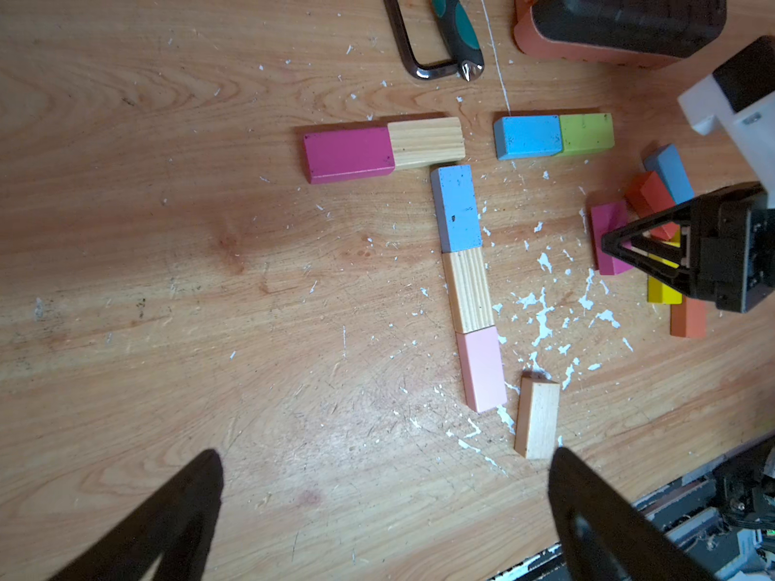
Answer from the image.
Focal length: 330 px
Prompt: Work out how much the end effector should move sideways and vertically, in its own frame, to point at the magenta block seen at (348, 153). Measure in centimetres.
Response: 2.5 cm left / 6.0 cm up

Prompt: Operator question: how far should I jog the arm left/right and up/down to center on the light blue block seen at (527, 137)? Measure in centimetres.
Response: 11.7 cm right / 6.6 cm up

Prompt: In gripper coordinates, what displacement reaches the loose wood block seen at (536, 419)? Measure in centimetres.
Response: 12.6 cm right / 13.1 cm down / 13.1 cm forward

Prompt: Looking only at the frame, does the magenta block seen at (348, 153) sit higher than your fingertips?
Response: yes

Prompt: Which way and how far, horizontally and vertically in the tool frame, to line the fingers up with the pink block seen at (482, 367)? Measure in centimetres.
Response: 7.6 cm right / 8.4 cm down

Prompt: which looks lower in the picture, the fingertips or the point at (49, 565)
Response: the point at (49, 565)

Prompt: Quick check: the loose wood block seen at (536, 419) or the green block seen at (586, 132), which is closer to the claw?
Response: the loose wood block

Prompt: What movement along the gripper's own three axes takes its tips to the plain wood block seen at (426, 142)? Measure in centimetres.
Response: 3.0 cm right / 6.5 cm up / 19.7 cm forward

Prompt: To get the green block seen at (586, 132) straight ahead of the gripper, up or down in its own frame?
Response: up

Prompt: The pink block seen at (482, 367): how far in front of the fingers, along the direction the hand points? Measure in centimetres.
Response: approximately 13.7 cm

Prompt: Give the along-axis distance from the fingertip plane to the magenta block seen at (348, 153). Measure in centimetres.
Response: approximately 17.3 cm

